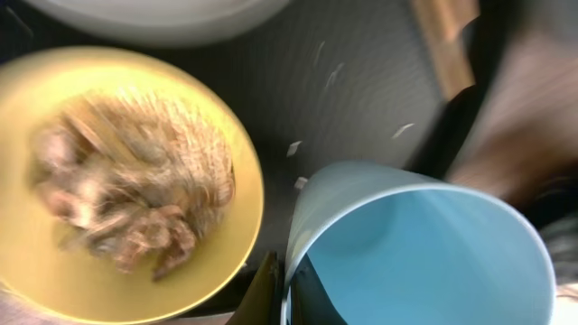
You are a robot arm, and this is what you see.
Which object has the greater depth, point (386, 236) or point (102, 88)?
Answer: point (386, 236)
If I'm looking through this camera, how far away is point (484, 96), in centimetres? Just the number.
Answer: 18.7
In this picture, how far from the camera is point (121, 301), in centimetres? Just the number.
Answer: 13.9
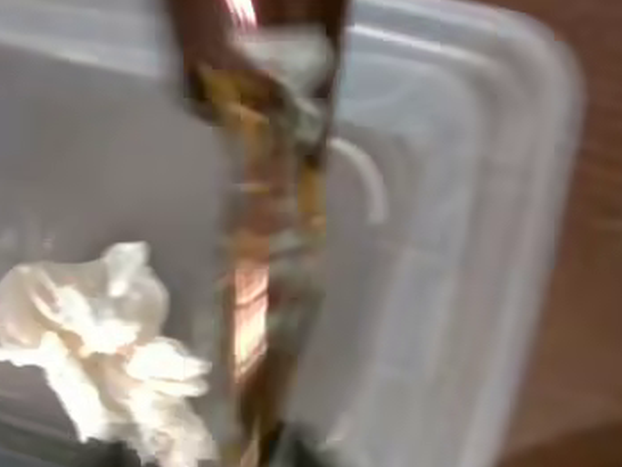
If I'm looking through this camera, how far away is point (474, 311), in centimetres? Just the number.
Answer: 24.5
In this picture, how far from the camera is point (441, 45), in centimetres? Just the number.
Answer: 24.3
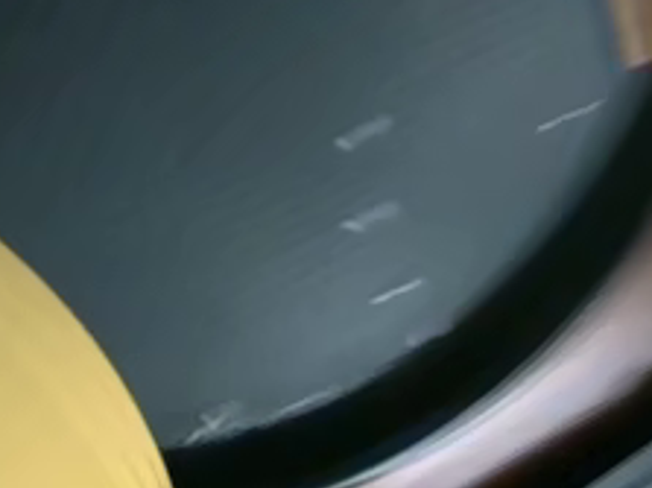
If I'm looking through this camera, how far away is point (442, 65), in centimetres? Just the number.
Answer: 28.0
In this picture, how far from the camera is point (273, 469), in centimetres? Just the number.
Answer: 26.9
